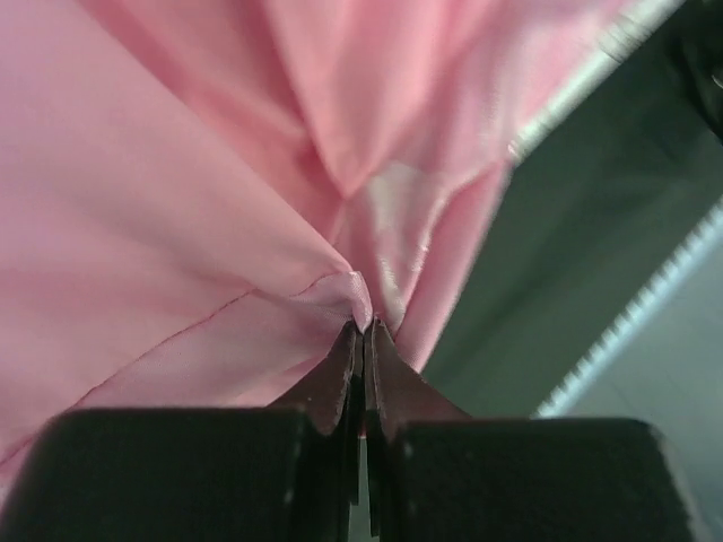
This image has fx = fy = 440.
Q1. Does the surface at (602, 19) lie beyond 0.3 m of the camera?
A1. no

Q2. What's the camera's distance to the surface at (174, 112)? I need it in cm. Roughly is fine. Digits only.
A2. 14

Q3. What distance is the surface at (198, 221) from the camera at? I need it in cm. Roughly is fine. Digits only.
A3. 15

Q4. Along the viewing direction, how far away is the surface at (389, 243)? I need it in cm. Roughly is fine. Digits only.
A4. 16

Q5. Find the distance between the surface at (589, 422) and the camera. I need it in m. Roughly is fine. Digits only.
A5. 0.03

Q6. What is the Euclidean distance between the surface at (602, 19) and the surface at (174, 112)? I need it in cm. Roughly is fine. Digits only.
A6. 19

